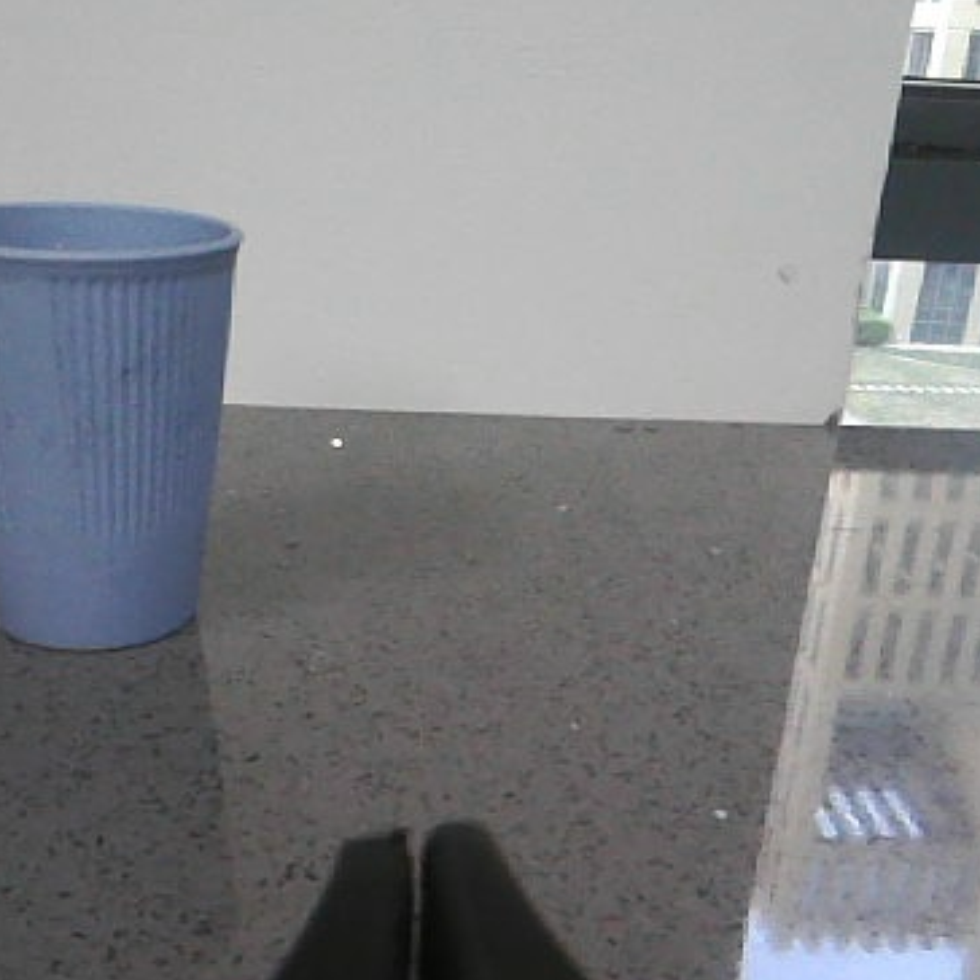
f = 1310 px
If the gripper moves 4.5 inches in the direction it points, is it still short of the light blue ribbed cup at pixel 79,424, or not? yep
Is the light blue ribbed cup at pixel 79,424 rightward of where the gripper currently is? nope
